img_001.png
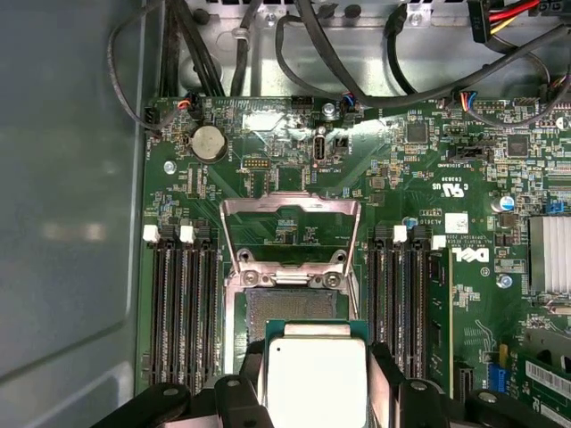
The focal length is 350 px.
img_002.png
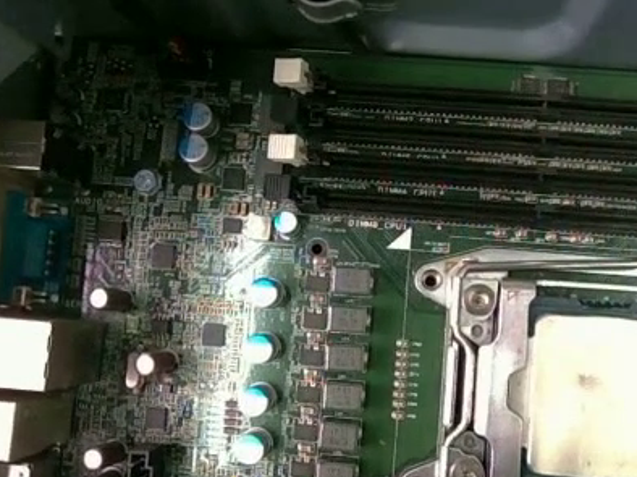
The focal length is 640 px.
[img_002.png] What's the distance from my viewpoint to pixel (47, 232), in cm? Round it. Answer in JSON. {"estimate_cm": 18}
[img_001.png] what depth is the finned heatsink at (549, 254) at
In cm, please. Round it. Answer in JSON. {"estimate_cm": 19}
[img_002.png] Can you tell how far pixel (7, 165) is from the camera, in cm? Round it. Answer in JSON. {"estimate_cm": 17}
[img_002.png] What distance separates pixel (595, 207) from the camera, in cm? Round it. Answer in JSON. {"estimate_cm": 17}
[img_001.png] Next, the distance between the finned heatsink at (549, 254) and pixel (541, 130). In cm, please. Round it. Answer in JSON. {"estimate_cm": 7}
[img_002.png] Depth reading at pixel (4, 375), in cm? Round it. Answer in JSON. {"estimate_cm": 15}
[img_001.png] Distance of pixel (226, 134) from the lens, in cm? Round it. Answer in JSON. {"estimate_cm": 21}
